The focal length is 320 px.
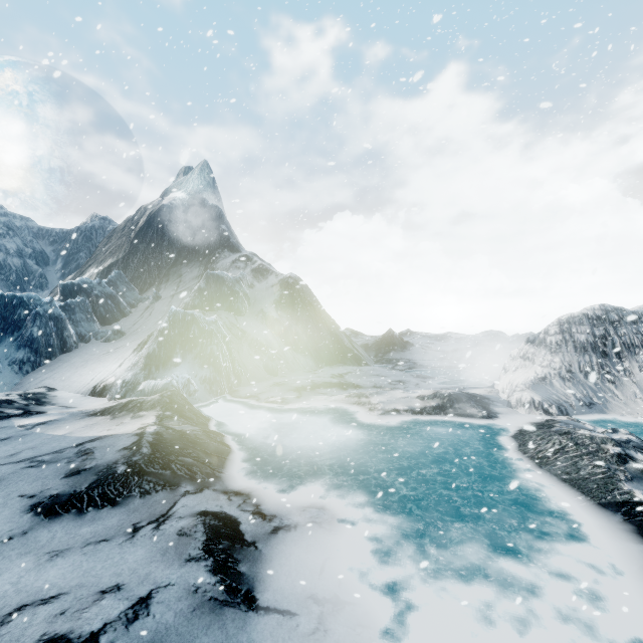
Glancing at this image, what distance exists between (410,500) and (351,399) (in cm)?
1009

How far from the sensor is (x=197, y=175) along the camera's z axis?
5559cm

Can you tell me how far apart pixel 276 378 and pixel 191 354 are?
666 cm

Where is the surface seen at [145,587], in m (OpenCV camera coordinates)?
(-2.63, 3.97, 4.80)

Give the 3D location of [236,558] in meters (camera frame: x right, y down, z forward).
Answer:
(-1.48, 4.13, 5.61)

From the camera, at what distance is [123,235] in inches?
1751

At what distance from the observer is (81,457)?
9.15 meters

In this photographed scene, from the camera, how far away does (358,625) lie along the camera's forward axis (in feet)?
14.9

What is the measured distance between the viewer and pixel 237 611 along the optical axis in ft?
15.0

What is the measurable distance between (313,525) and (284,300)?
1152 inches

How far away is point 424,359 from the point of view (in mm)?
41906

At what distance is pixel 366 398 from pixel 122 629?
14611mm

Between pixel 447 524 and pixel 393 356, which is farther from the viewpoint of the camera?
pixel 393 356

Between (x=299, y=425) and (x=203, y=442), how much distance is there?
5.03 m

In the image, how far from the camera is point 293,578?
5348mm

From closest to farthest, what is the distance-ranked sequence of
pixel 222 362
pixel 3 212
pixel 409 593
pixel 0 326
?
pixel 409 593 → pixel 222 362 → pixel 0 326 → pixel 3 212

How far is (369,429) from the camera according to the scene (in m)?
13.6

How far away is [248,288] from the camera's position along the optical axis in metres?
37.1

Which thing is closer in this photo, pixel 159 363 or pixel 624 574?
pixel 624 574

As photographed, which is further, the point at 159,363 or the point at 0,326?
the point at 0,326

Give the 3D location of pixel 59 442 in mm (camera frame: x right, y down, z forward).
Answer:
(-9292, 4298, 11414)

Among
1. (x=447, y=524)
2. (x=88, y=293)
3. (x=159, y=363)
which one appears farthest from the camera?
(x=88, y=293)

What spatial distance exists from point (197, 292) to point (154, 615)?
28.9 metres
